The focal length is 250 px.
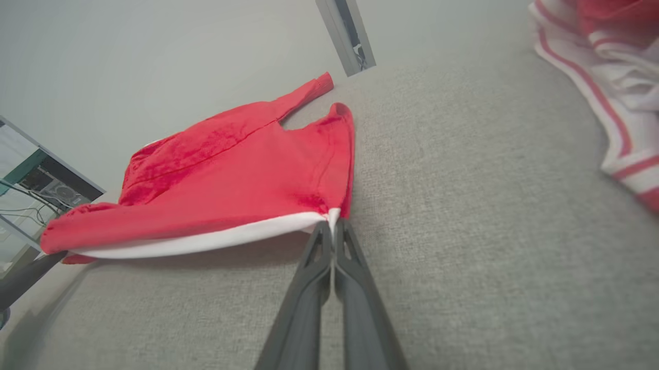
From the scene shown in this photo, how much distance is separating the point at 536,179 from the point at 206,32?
683 mm

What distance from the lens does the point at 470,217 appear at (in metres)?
0.12

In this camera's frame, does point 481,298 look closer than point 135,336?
Yes

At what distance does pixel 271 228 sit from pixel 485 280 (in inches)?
4.01

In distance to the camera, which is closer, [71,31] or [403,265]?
[403,265]

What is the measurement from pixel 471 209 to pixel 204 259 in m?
0.18

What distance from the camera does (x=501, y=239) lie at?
0.10 metres

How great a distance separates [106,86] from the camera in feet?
2.15

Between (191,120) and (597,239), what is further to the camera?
(191,120)

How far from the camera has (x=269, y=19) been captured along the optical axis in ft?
1.74

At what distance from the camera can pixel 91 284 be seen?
252mm

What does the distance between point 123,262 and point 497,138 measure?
33.1 cm

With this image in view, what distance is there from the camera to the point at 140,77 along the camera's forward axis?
24.97 inches

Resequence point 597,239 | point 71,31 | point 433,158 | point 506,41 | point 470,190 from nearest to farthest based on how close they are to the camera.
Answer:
1. point 597,239
2. point 470,190
3. point 433,158
4. point 506,41
5. point 71,31

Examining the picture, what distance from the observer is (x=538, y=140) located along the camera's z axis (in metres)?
0.12

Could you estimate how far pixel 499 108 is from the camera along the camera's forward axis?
0.15 meters

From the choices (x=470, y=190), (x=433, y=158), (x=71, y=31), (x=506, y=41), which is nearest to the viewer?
(x=470, y=190)

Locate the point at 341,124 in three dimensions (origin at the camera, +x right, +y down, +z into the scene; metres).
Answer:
(0.011, -0.067, 0.210)

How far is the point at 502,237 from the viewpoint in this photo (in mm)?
104

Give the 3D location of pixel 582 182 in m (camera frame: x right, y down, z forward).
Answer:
(0.107, -0.009, 0.102)

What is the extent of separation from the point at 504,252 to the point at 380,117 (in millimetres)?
144

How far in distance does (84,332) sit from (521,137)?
344mm

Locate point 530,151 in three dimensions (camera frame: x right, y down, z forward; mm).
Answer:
(101, -26, 123)
